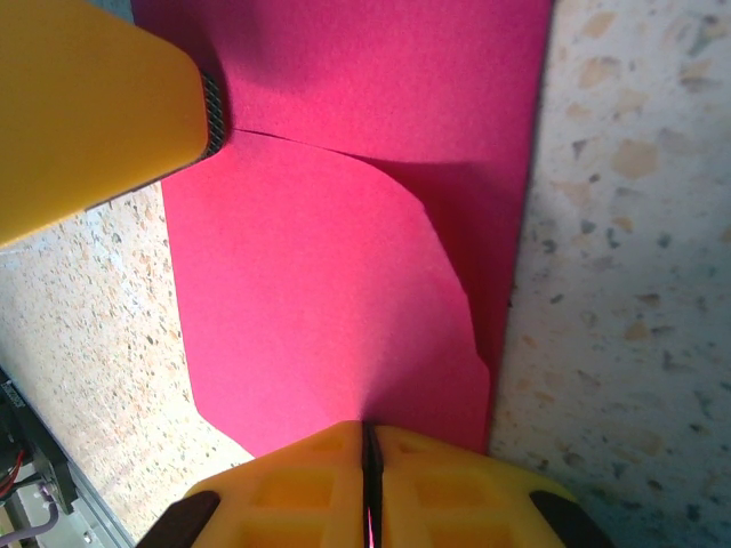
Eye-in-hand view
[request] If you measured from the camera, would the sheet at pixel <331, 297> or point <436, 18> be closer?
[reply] Point <436, 18>.
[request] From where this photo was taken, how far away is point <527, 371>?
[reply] 2.6 in.
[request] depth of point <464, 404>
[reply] 2.9 in.
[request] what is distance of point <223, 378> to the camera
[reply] 5.0 in.
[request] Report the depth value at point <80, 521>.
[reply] 14.5 in.
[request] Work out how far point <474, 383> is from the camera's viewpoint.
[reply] 2.8 in.
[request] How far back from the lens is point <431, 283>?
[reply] 2.8 in.
